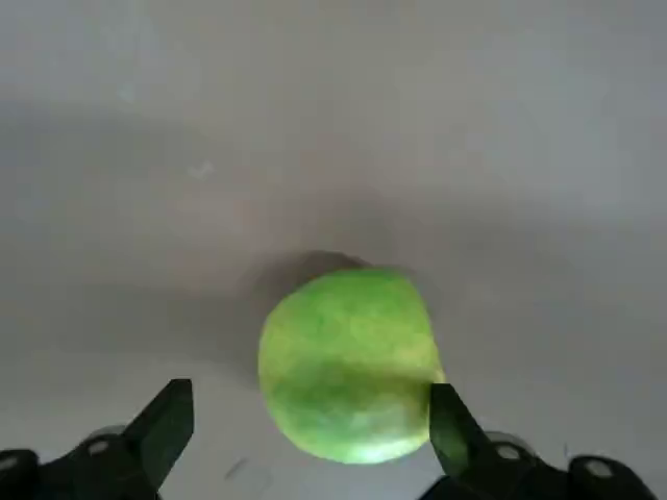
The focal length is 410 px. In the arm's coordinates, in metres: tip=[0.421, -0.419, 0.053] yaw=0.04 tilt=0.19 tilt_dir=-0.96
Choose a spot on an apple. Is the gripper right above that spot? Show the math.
Apple: at (350, 363)
Spot straight below the gripper: (313, 386)
Gap right in the image: about 0.013 m
Gap up in the image: about 0.020 m
Image right, in the arm's axes = (cos(yaw), sin(yaw)) = (cos(0.04), sin(0.04)) = (0.999, 0.040)
Image up, in the arm's axes = (-sin(yaw), cos(yaw)) = (-0.040, 0.999)
Move = gap right * image right + gap up * image up = 0.013 * (0.999, 0.040) + 0.020 * (-0.040, 0.999) = (0.012, 0.021) m
New position = tip + move = (0.421, -0.419) + (0.012, 0.021) = (0.433, -0.398) m
Length of the move = sqrt(0.012^2 + 0.021^2) = 0.024 m
Lined up (within 0.02 m)? 0.024 >= 0.02, so no
